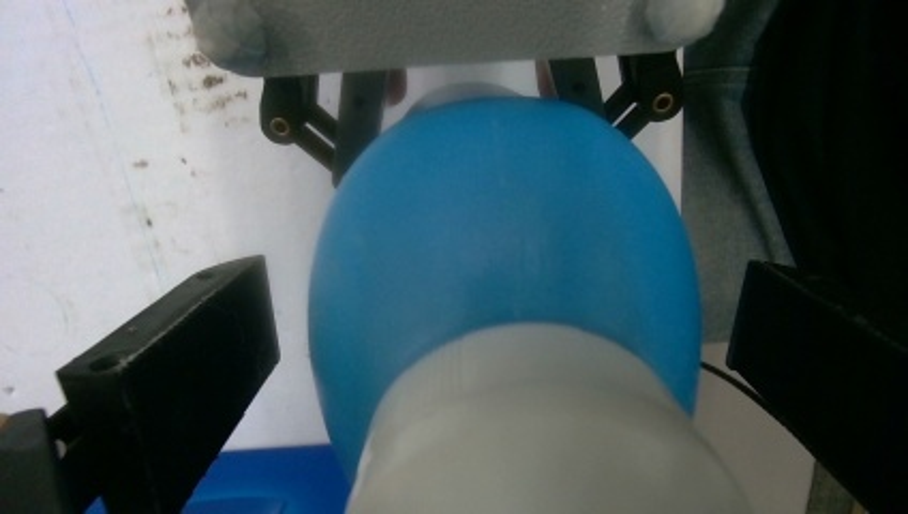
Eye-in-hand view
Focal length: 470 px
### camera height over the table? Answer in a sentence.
The camera is at 250 millimeters.

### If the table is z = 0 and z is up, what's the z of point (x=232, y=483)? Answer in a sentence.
It's 30 millimeters up.

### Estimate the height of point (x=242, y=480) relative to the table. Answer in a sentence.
Its height is 27 millimeters.

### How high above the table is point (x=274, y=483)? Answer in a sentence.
Its height is 32 millimeters.

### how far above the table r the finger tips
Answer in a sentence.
The drop is 143 millimeters.

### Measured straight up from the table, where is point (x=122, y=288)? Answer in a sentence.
It's 0 millimeters up.

